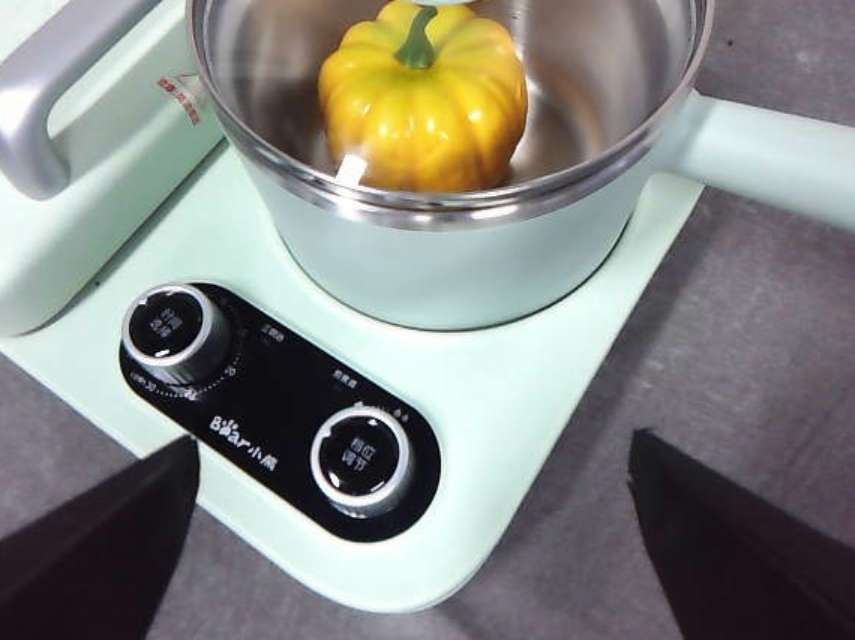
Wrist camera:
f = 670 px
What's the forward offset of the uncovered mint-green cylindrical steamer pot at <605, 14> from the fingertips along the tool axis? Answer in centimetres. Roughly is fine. 16 centimetres.
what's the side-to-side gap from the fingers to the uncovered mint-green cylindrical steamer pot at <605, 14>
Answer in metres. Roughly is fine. Right by 0.07 metres.
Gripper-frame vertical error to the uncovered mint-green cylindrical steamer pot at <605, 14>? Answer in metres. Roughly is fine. Up by 0.08 metres.
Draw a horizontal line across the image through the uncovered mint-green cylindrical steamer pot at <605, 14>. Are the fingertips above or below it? Below.
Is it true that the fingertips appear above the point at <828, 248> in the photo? No.
